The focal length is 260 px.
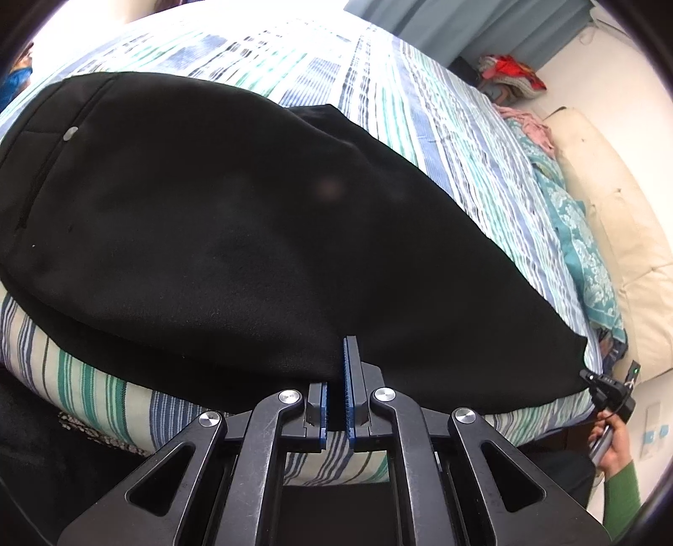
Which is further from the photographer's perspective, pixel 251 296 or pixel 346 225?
pixel 346 225

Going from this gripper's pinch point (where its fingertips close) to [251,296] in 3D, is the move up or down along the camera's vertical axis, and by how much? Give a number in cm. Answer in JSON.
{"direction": "up", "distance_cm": 2.6}

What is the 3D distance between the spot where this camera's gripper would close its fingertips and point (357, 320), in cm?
2.0

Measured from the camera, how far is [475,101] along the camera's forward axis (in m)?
0.942

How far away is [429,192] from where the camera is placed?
0.198 meters

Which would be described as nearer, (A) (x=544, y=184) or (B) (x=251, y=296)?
(B) (x=251, y=296)

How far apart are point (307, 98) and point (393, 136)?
130 mm

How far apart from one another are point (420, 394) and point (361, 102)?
37.5cm

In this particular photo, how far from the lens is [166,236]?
10.9 centimetres

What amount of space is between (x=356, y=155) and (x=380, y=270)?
3.54 inches

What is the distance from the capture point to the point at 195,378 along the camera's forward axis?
0.102 meters

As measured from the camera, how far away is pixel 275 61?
0.277 m

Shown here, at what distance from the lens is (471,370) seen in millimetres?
171

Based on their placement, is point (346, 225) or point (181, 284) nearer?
point (181, 284)

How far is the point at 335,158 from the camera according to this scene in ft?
0.538

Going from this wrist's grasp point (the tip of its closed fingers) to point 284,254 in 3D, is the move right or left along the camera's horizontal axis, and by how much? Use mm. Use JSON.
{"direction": "left", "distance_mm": 26}

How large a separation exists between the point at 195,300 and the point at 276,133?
0.118 meters

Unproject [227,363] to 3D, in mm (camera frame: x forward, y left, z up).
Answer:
(102, 46, -37)

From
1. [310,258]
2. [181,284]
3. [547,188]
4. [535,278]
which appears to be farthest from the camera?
[547,188]

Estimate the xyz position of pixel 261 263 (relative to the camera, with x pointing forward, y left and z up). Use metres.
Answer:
(0.126, 0.036, 0.007)

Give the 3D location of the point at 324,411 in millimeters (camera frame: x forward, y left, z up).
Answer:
(76, 3, -44)

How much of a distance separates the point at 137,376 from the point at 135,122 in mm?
146

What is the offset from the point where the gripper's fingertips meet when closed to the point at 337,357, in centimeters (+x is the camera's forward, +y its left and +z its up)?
(-1.4, -0.2, -0.2)

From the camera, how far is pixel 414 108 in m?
0.422

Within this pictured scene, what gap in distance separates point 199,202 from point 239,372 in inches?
3.57

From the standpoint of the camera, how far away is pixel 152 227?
10.7 cm

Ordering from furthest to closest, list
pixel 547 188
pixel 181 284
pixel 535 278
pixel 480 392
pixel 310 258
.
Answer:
pixel 547 188, pixel 535 278, pixel 480 392, pixel 310 258, pixel 181 284
